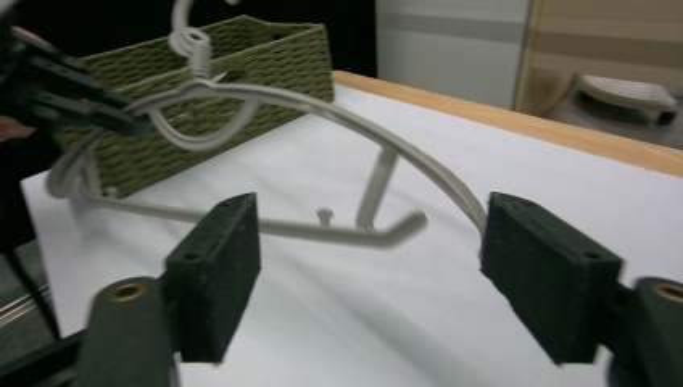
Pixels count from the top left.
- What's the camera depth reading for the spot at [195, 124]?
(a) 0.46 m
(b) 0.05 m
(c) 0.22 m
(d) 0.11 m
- a
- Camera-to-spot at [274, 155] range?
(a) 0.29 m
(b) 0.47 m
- b
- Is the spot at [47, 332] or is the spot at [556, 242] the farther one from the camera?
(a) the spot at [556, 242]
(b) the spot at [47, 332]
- b
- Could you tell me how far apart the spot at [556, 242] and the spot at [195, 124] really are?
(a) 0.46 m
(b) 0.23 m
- a
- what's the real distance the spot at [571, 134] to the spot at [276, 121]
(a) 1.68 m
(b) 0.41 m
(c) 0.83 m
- b
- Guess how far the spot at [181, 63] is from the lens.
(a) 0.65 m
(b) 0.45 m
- a
